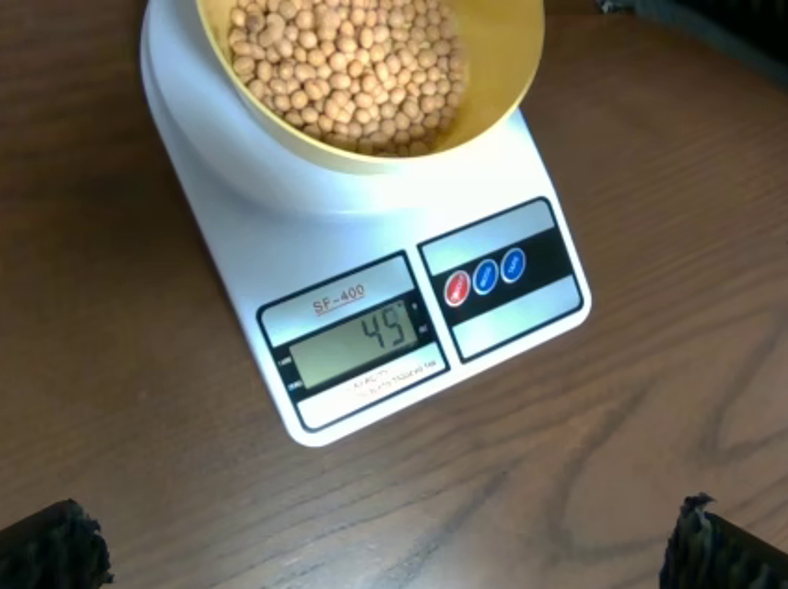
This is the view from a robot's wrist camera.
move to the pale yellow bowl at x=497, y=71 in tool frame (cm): right: 4.2, up: 6.1, forward: 17.8
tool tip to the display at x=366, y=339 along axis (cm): 15.3
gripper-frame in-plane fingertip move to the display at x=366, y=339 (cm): left: 0.9, down: 4.0
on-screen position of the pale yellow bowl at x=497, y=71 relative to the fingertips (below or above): above
